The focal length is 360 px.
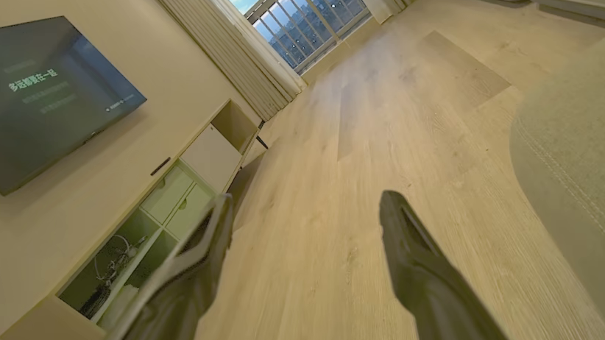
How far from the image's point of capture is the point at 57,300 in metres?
1.16

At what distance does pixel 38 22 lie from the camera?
205.5 cm

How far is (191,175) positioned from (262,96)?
2.06 m

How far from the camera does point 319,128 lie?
231.6 cm

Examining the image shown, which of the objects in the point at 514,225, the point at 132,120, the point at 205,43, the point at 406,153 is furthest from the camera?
the point at 205,43

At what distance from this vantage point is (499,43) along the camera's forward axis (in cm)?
142.3

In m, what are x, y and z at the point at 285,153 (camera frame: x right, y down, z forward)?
(-0.108, -0.109, 2.441)

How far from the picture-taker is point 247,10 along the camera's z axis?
3.76m

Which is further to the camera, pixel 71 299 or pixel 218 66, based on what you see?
pixel 218 66

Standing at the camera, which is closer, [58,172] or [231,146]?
[58,172]

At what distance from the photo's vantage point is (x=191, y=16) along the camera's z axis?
11.823 feet

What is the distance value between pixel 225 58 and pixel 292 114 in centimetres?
110.1

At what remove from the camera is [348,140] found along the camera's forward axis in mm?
1809

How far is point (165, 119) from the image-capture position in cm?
265.9

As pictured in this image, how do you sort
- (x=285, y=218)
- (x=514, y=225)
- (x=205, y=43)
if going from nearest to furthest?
1. (x=514, y=225)
2. (x=285, y=218)
3. (x=205, y=43)

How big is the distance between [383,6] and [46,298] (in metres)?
3.45

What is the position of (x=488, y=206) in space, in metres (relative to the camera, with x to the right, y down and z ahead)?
(0.435, 0.085, 0.862)

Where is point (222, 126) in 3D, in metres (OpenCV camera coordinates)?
(-0.584, -0.314, 2.675)

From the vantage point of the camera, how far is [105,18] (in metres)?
2.75

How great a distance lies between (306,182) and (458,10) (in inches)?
54.48

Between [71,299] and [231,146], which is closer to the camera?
[71,299]

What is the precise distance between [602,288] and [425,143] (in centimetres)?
105.9

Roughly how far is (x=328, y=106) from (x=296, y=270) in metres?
1.53
